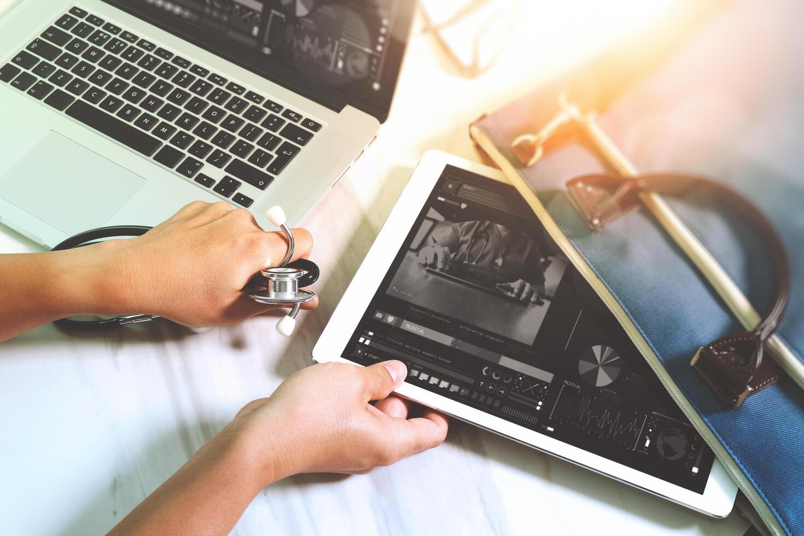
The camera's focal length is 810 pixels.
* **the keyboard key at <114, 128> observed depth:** 668 millimeters
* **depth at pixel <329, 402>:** 548 millimeters
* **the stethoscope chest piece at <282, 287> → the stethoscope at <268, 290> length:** 17 millimeters
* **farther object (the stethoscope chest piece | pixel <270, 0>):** pixel <270, 0>
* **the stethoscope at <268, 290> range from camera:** 574 millimeters
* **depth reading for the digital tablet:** 598 millimeters
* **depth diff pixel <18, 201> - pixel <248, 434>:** 106 millimeters
